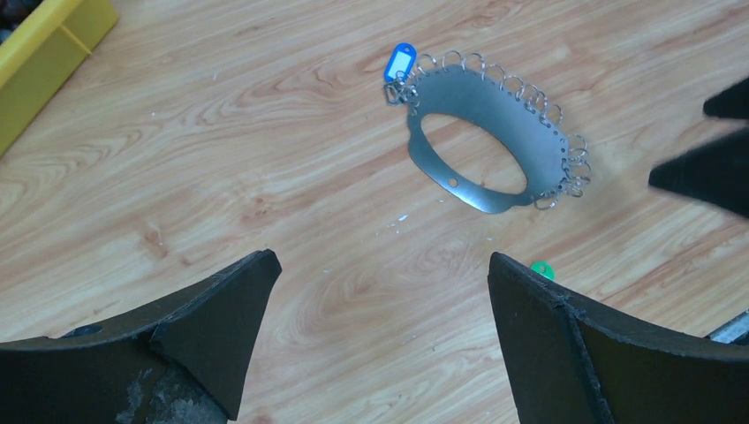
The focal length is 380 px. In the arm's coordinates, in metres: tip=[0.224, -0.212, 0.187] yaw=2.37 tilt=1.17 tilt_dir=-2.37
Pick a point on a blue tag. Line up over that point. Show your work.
Blue tag: pixel (404, 53)
Spot straight below the gripper: (367, 294)
Gap right in the image ≈ 0.031 m
Gap up in the image ≈ 0.226 m
Image right, in the arm's axes = (cos(yaw), sin(yaw)) = (cos(2.37), sin(2.37)) = (-0.717, 0.697)
Image up, in the arm's axes = (-sin(yaw), cos(yaw)) = (-0.697, -0.717)
Move = gap right × image right + gap up × image up = 0.031 × (-0.717, 0.697) + 0.226 × (-0.697, -0.717) = (-0.180, -0.140) m
New position = tip + move = (0.224, -0.212) + (-0.180, -0.140) = (0.044, -0.352) m
Length of the move = √((-0.180)² + (-0.140)²) = 0.228 m
Already lined up (within 0.02 m)? 0.228 ≥ 0.02, so no
